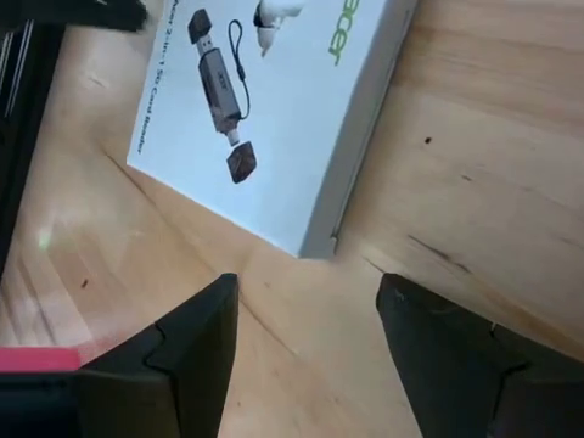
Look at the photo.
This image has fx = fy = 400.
The distance from the camera to the surface at (376, 125) is 4.6 inches.
The distance between the lens and the surface at (374, 21) is 4.1 inches.
The segment joining the surface at (290, 135) and the surface at (342, 396) has a length of 3.1 inches.
